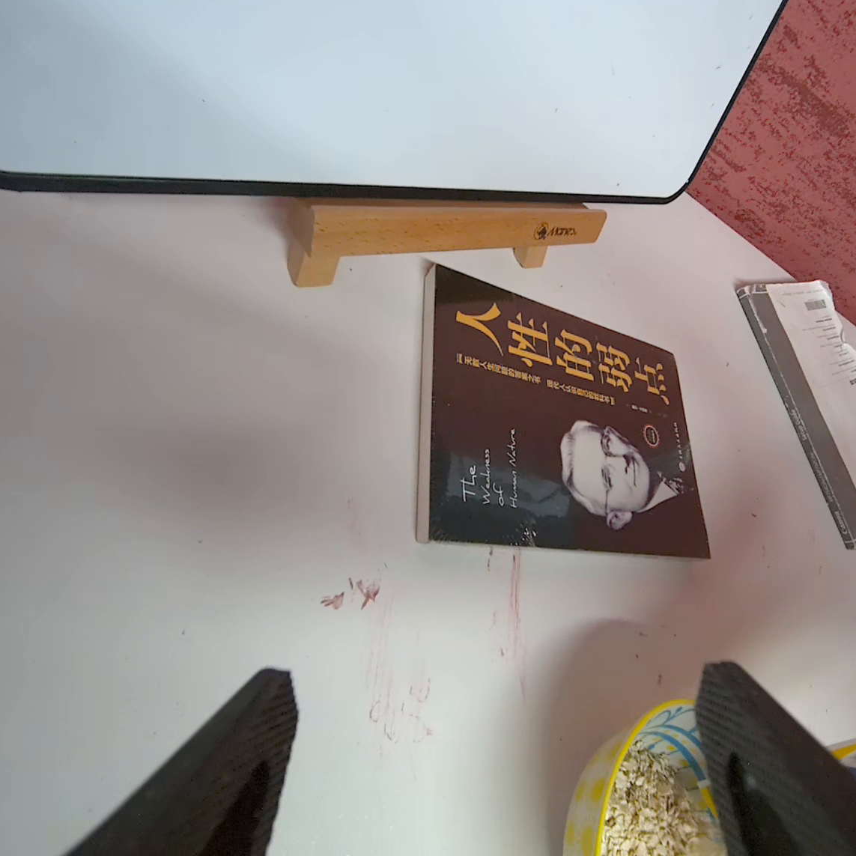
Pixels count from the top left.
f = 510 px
the dark book at 555,460 width, estimated (centimetres): 14.5
sensor-to-dark book at 555,460 distance (centimetres): 29.0
